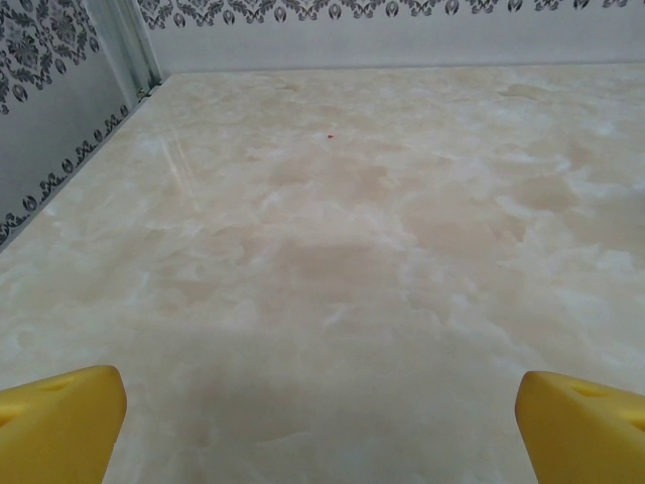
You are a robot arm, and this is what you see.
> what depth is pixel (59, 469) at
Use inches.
2.9
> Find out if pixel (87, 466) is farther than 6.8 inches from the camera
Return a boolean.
false
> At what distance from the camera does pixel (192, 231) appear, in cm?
25.9
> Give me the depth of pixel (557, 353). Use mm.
178
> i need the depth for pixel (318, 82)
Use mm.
400
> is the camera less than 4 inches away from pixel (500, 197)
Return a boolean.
false
